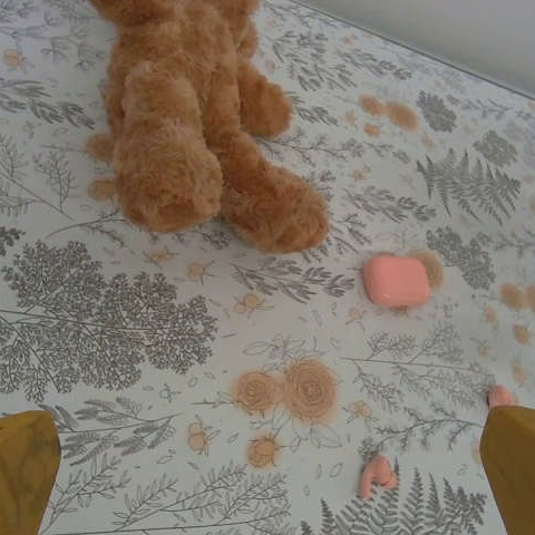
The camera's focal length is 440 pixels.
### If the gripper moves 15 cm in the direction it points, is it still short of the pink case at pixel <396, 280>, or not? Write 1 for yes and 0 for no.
1

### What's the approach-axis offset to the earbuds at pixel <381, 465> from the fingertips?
14.9 cm.

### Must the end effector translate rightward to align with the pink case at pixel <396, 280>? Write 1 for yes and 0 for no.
1

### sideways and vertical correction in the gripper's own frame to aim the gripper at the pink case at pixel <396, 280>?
Right: 10.9 cm and down: 9.6 cm.

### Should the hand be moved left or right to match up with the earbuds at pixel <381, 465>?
Right.

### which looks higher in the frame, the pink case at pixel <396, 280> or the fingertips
The pink case at pixel <396, 280>.

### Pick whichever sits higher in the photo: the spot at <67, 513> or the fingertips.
The fingertips.

